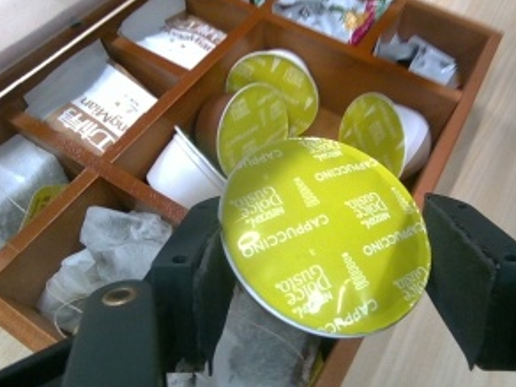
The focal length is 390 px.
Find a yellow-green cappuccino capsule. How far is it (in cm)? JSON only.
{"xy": [324, 235], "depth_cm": 8.7}
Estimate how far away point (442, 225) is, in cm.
8.8
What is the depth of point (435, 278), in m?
0.092
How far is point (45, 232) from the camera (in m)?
0.149
